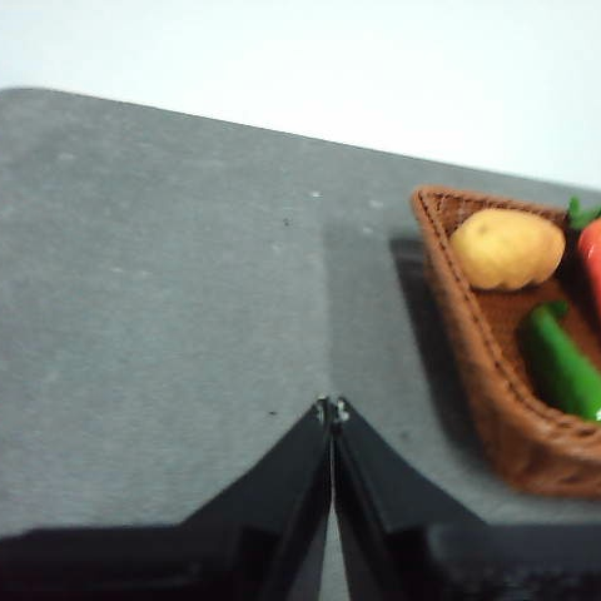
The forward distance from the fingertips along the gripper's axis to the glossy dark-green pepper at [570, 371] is 18.3 centimeters.
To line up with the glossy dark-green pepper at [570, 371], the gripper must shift right.
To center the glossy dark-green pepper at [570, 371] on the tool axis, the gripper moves 13.3 centimeters right and 7.9 centimeters down.
